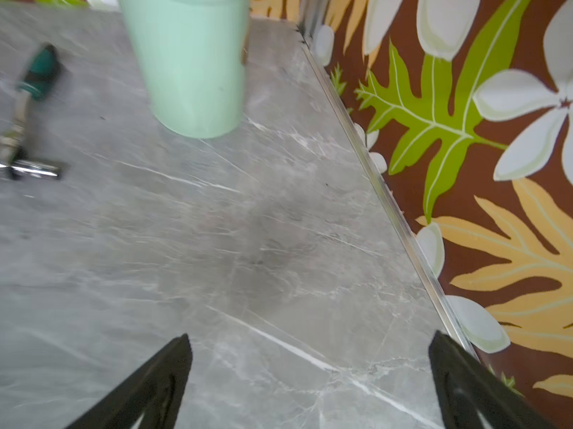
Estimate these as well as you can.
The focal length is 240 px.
**Question:** Along the viewing direction, how far away is point (x=271, y=89)? A rough figure will do.
**Answer:** The camera's distance to point (x=271, y=89) comes out to 349 millimeters.

**Question:** Checking: how far is point (x=192, y=314) from my camera right now? A rough figure will do.
**Answer:** Seen from the camera, point (x=192, y=314) lies at a depth of 218 millimeters.

**Question:** Check whether the distance from the camera to point (x=355, y=208) is below 170 millimeters.
**Answer:** no

**Question:** Point (x=535, y=241) and point (x=471, y=250): which one is nearer to the camera?
**Answer:** Of point (x=535, y=241) and point (x=471, y=250), nearest the camera position is point (x=535, y=241).

**Question:** need distance point (x=471, y=250) to point (x=355, y=208)
A rough figure will do.
**Answer:** From point (x=471, y=250) to point (x=355, y=208) it is 146 millimeters.

**Question:** I'd like the distance from the camera to point (x=256, y=84). A rough figure will do.
**Answer:** The depth of point (x=256, y=84) is 346 millimeters.

**Question:** Let me know the depth of point (x=66, y=126). A rough figure will do.
**Answer:** Point (x=66, y=126) is at a depth of 261 millimeters.

**Question:** Find the distance between point (x=535, y=241) and point (x=256, y=84). A rough figure will do.
**Answer:** A string stretched from point (x=535, y=241) to point (x=256, y=84) would measure 367 millimeters.

